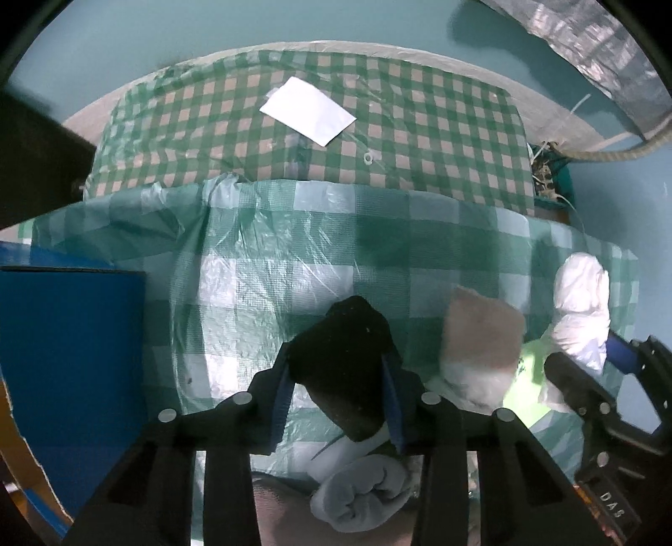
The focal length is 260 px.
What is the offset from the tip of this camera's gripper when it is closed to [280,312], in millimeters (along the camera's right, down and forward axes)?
(-30, -18, 14)

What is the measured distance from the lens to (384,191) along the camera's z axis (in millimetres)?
147

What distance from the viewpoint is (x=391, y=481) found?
110 millimetres

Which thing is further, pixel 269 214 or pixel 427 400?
pixel 269 214

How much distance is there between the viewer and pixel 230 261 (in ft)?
0.463

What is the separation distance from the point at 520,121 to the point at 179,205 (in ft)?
2.639

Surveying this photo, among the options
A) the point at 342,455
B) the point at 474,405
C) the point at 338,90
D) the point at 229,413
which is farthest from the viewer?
the point at 338,90

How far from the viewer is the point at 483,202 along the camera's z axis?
0.484m

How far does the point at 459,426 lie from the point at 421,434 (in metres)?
0.012

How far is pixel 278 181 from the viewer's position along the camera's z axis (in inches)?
5.60

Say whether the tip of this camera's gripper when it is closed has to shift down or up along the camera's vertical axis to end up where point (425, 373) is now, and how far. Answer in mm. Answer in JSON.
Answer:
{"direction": "down", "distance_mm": 23}

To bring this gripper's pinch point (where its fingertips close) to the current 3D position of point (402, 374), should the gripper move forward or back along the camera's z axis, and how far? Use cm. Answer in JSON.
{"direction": "back", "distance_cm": 3.7}

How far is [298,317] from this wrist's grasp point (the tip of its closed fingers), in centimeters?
2.9

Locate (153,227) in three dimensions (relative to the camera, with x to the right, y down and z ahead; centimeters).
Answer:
(-11.9, -3.7, 13.5)

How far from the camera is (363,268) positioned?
147 millimetres

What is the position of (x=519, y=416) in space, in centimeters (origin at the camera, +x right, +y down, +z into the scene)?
(13.6, 9.8, 13.3)

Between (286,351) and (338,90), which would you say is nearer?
(286,351)

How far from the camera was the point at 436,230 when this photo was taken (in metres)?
0.150

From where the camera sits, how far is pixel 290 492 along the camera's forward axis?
13.5 centimetres

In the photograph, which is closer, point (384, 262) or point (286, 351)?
point (286, 351)

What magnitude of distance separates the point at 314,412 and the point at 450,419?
10.2cm

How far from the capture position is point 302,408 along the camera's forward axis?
145 mm

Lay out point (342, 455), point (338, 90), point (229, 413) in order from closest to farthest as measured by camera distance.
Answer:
1. point (229, 413)
2. point (342, 455)
3. point (338, 90)

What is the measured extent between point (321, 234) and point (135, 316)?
0.429 ft

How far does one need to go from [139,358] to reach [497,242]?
260mm

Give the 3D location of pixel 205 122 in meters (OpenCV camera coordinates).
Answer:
(-0.305, -0.380, 0.466)

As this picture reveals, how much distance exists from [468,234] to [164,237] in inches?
7.74
